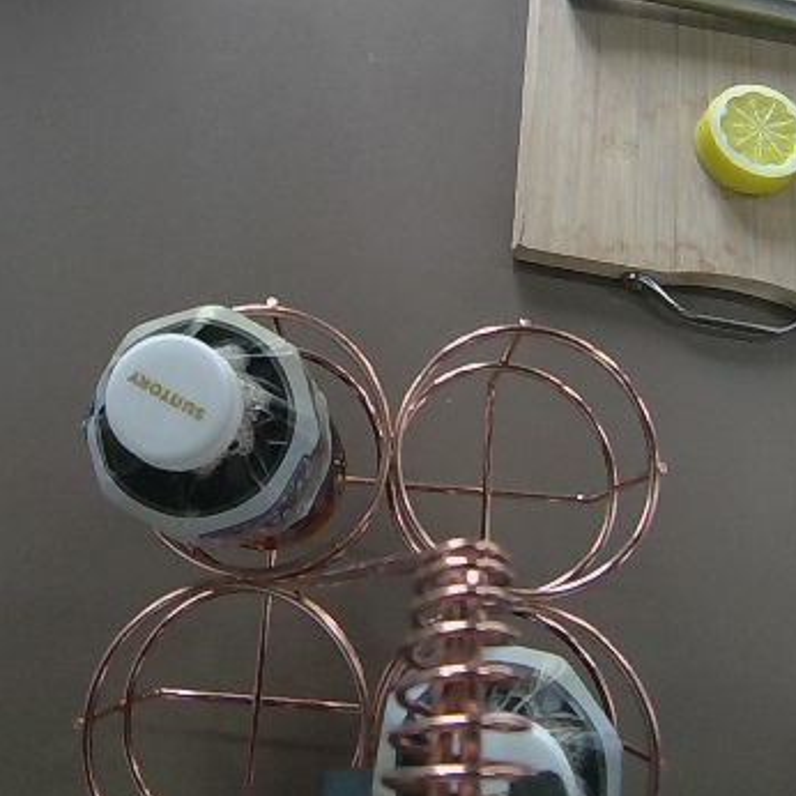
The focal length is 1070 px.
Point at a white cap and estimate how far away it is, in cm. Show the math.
Position in the image: (173, 394)
Edge pixels: (136, 453), (210, 350)
Apparent span = sqrt((210 - 136)**2 + (453 - 350)**2) = 127 px
True span ~ 3.7 cm
Depth = focal length * true span / apparent span = 1070 * 3.7 / 127 = 31.2 cm
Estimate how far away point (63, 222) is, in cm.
53.7
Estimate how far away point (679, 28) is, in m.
0.628
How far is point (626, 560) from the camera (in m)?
0.506
